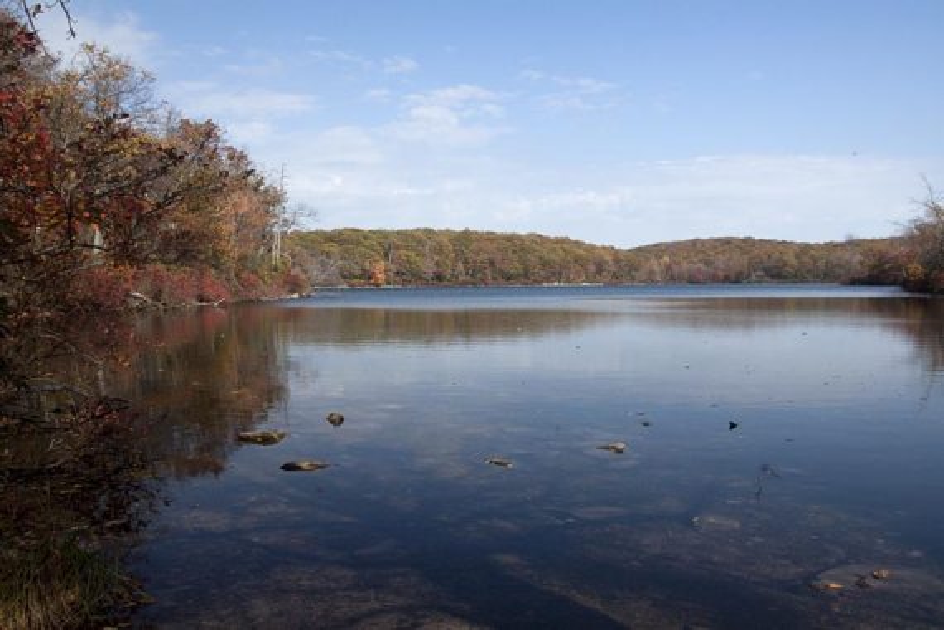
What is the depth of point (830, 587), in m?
6.83
